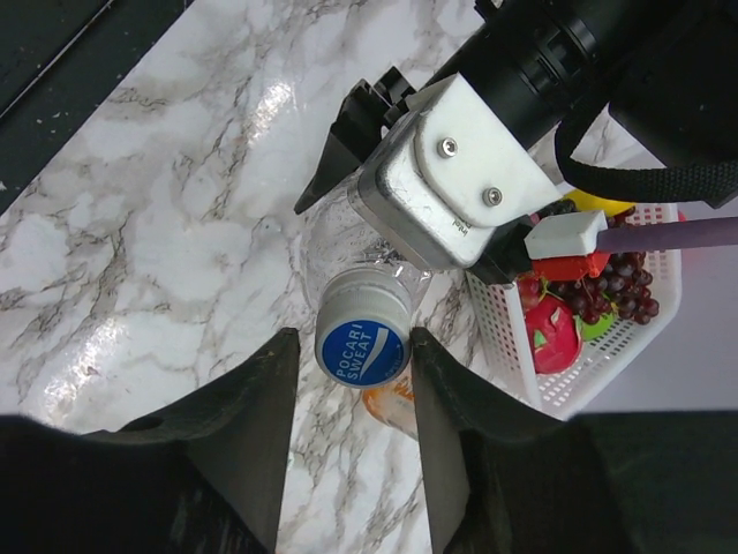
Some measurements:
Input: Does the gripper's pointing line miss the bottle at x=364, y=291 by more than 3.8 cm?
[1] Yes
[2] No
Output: [2]
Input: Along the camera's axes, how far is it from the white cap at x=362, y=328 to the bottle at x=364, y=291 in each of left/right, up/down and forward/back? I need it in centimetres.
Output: right: 0.1 cm, up: 1.1 cm, forward: 0.8 cm
